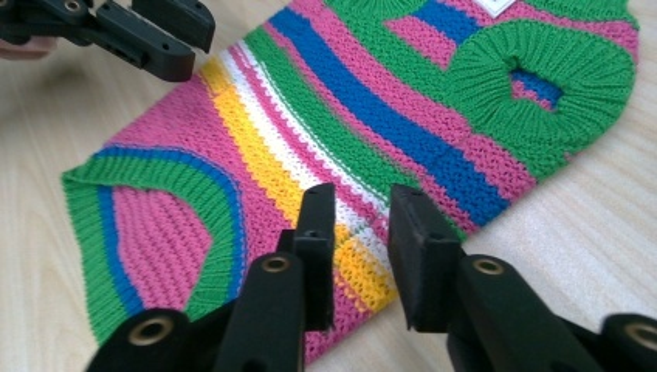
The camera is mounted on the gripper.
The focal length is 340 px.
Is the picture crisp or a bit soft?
A bit soft

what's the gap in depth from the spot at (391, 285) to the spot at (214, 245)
2.8 cm.

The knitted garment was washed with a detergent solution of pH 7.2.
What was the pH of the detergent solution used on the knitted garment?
pH 7.2

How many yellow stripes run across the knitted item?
One

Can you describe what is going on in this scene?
A colorful striped knitted garment, perhaps a small pet sweater, lies on a pale wood-look surface. Black gripper jaws reach in from the bottom of the view, and another black gripper-like device is at the upper left near part of a hand.

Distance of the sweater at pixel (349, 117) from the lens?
15.0 cm.

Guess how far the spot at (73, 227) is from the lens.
17.7 cm.

